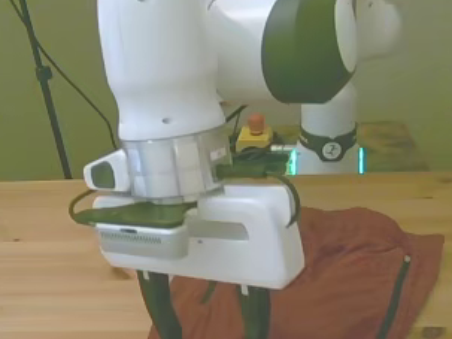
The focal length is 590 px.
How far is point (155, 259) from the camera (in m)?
0.52
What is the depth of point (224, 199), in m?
0.46
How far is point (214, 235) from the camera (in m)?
0.47
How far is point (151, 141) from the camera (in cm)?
44.2
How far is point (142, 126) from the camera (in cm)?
44.4
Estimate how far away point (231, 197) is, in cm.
45.5
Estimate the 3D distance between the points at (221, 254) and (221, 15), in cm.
19.7
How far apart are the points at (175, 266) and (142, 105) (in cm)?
14.4
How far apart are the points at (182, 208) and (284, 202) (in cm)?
8.5
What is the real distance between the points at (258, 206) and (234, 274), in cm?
6.5
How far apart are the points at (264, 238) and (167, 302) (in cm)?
15.3
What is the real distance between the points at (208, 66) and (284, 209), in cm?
12.1
